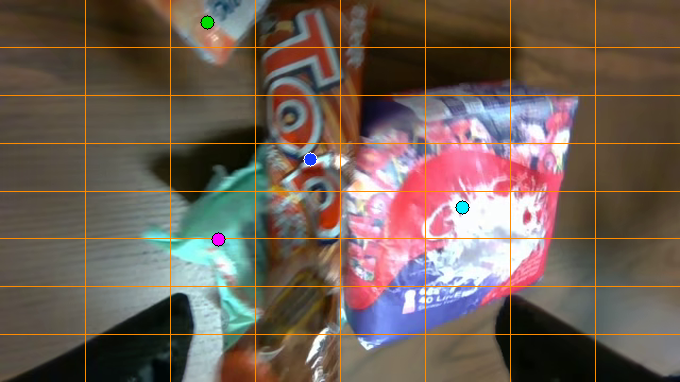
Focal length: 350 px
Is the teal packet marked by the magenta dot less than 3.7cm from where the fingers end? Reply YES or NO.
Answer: NO
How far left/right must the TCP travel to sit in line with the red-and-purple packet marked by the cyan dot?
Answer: 6cm right, more or less.
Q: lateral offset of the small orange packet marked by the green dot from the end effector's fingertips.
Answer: 5cm left, approximately.
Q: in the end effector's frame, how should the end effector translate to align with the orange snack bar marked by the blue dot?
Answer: That's 1cm left and 3cm up.
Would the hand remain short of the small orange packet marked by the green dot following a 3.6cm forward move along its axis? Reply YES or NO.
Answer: YES
